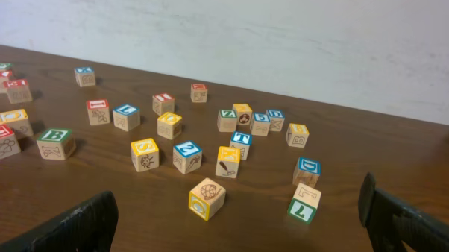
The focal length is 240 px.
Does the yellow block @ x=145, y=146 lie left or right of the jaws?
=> left
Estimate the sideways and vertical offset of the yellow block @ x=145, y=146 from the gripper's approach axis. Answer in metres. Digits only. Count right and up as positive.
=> (-0.123, -0.090)
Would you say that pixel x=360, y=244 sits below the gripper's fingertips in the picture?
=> yes
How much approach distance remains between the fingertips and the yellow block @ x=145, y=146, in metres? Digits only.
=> 0.209
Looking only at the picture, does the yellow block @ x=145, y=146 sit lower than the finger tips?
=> no
